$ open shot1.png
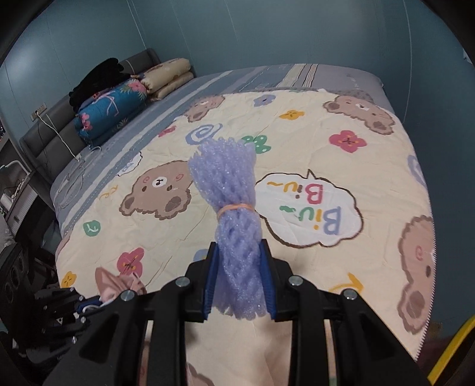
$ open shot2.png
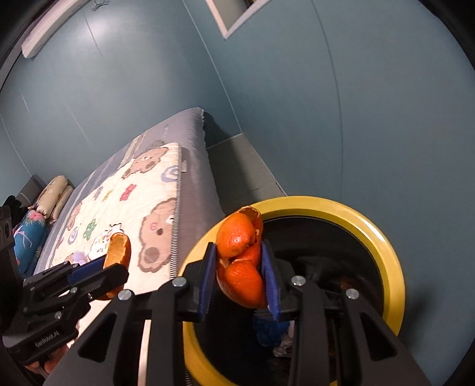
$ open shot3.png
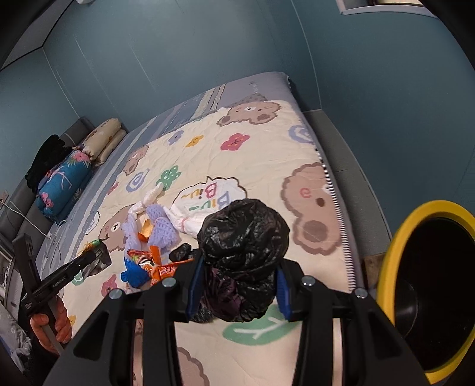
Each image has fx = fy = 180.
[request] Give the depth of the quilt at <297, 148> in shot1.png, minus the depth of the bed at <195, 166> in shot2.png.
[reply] -26.7 cm
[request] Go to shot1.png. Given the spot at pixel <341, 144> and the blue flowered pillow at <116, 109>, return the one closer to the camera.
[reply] the spot at pixel <341, 144>
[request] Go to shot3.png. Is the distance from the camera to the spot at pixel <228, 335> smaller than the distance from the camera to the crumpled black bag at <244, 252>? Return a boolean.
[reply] false
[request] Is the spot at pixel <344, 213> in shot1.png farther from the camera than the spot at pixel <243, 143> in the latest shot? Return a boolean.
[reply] false
